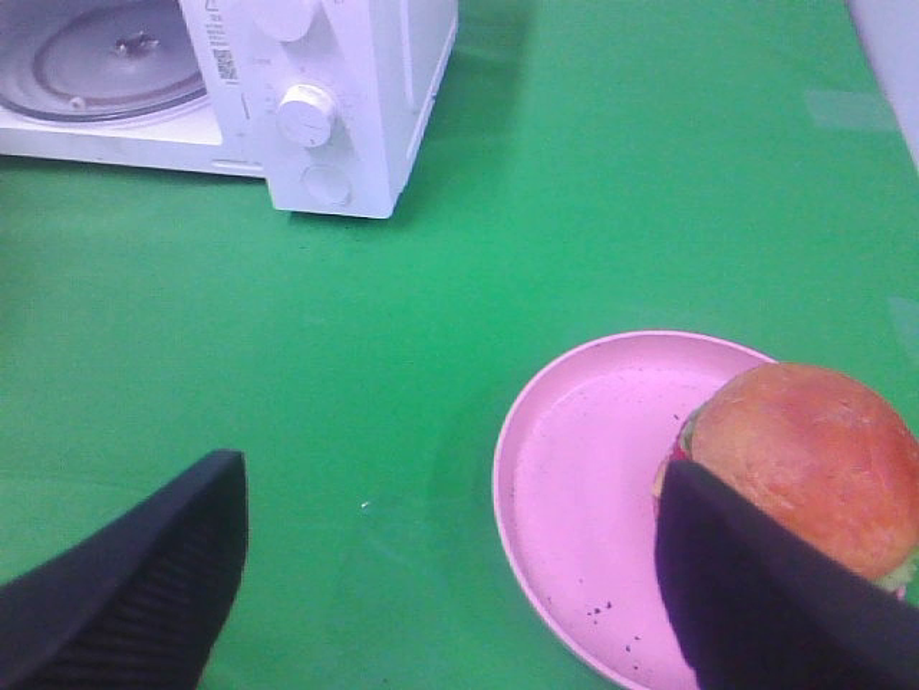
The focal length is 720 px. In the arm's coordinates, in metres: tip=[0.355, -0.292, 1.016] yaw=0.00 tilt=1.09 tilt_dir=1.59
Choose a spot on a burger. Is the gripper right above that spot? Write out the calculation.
Burger: pixel (812, 466)
Where the gripper would land: below the image
Error right in the image ≈ 0.149 m
Error up in the image ≈ 0.101 m
Image right, in the arm's axes = (cos(yaw), sin(yaw)) = (cos(0.00), sin(0.00)) = (1.000, 0.000)
Image up, in the arm's axes = (-sin(yaw), cos(yaw)) = (0.000, 1.000)
Move = error right × image right + error up × image up = 0.149 × (1.000, 0.000) + 0.101 × (0.000, 1.000) = (0.149, 0.101) m
Goal = tip + move = (0.355, -0.292) + (0.149, 0.101) = (0.504, -0.191) m
Length of the move = √(0.149² + 0.101²) = 0.180 m
Lined up (within 0.02 m)? 0.180 ≥ 0.02, so no
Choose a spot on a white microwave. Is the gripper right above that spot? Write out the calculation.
White microwave: pixel (346, 101)
Where the gripper would land: below the image
Error right in the image ≈ -0.070 m
Error up in the image ≈ 0.351 m
Image right, in the arm's axes = (cos(yaw), sin(yaw)) = (cos(0.00), sin(0.00)) = (1.000, 0.000)
Image up, in the arm's axes = (-sin(yaw), cos(yaw)) = (0.000, 1.000)
Move = error right × image right + error up × image up = -0.070 × (1.000, 0.000) + 0.351 × (0.000, 1.000) = (-0.070, 0.351) m
Goal = tip + move = (0.355, -0.292) + (-0.070, 0.351) = (0.285, 0.059) m
Length of the move = √((-0.070)² + 0.351²) = 0.358 m
Lined up (within 0.02 m)? 0.358 ≥ 0.02, so no
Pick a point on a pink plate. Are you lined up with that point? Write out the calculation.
Pink plate: pixel (589, 490)
Where the gripper would land: below the image
Error right in the image ≈ 0.071 m
Error up in the image ≈ 0.140 m
Image right, in the arm's axes = (cos(yaw), sin(yaw)) = (cos(0.00), sin(0.00)) = (1.000, 0.000)
Image up, in the arm's axes = (-sin(yaw), cos(yaw)) = (0.000, 1.000)
Move = error right × image right + error up × image up = 0.071 × (1.000, 0.000) + 0.140 × (0.000, 1.000) = (0.071, 0.140) m
Goal = tip + move = (0.355, -0.292) + (0.071, 0.140) = (0.426, -0.152) m
Length of the move = √(0.071² + 0.140²) = 0.157 m
Lined up (within 0.02 m)? 0.157 ≥ 0.02, so no
